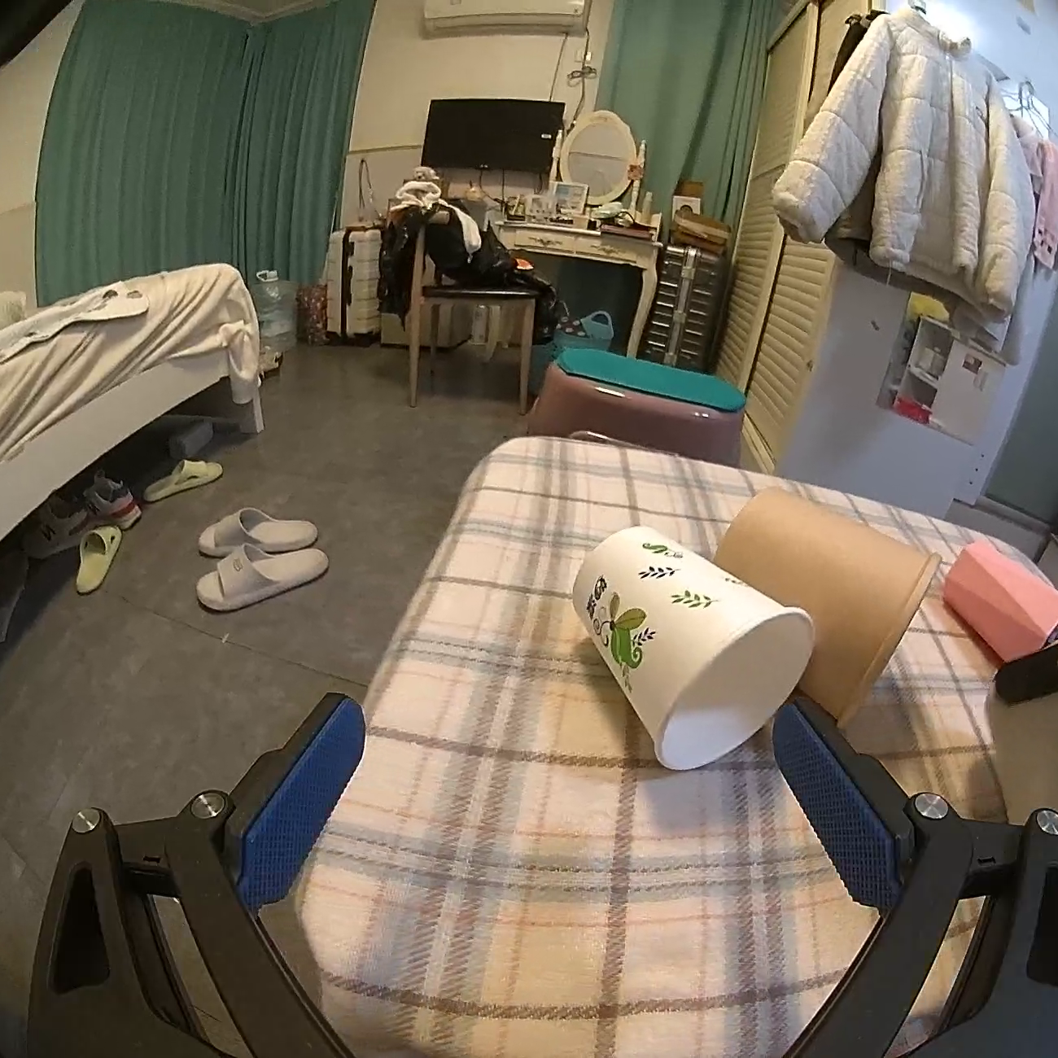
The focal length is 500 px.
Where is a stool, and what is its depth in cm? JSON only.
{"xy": [636, 400], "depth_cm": 68.8}
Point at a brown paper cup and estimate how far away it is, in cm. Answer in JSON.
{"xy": [839, 587], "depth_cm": 17.1}
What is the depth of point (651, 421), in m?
0.69
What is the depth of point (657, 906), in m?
0.13
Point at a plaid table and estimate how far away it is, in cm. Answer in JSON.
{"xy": [505, 855], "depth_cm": 14.0}
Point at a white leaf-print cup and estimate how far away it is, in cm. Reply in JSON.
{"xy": [692, 636], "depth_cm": 14.9}
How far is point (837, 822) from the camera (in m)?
0.07
